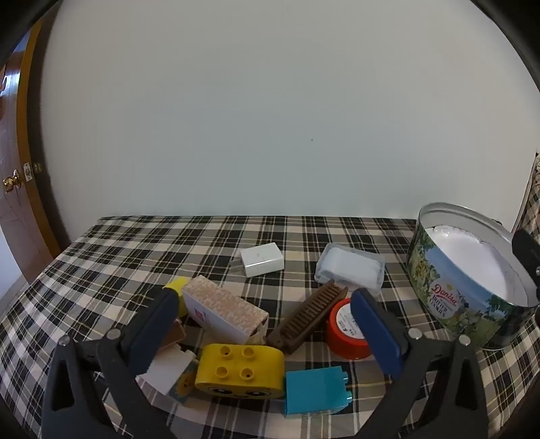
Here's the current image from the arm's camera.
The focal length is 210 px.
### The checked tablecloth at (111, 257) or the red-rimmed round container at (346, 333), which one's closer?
red-rimmed round container

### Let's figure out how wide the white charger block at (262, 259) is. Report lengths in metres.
0.050

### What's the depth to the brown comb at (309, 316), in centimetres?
17.3

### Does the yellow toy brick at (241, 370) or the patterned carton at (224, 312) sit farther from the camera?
patterned carton

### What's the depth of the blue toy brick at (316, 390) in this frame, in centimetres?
9.7

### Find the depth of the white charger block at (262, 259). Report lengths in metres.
0.241

